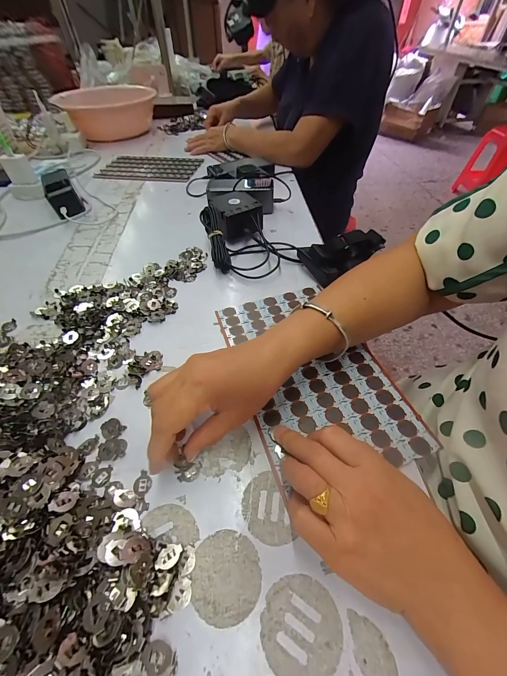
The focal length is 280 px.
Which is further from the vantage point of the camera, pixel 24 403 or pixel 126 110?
pixel 126 110

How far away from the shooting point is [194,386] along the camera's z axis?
0.214 meters

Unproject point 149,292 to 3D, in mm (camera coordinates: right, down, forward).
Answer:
(-153, -67, 414)

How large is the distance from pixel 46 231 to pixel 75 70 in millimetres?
1389

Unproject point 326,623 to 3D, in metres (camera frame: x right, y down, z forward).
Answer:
(0.050, 0.195, 0.193)

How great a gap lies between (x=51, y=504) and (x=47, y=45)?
5.871ft

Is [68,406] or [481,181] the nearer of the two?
[68,406]

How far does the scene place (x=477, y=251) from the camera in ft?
0.808

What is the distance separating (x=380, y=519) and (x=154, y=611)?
167mm

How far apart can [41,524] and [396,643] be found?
260 millimetres

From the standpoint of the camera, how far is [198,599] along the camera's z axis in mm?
202

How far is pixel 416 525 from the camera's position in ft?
0.587

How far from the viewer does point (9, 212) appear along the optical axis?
609mm

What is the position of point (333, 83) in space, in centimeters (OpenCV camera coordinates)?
(17.2, -55.0, 61.1)

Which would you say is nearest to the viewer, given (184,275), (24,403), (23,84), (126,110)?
(24,403)

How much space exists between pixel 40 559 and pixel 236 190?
55.4cm

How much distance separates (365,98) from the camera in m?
0.631

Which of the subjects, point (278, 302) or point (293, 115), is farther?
point (293, 115)

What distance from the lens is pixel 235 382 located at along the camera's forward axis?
0.227 meters

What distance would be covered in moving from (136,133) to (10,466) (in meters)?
1.160

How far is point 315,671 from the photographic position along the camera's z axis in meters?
0.178

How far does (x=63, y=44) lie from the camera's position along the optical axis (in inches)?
46.24

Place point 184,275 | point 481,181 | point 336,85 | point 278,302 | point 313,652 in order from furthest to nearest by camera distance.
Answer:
point 481,181 > point 336,85 > point 184,275 > point 278,302 > point 313,652
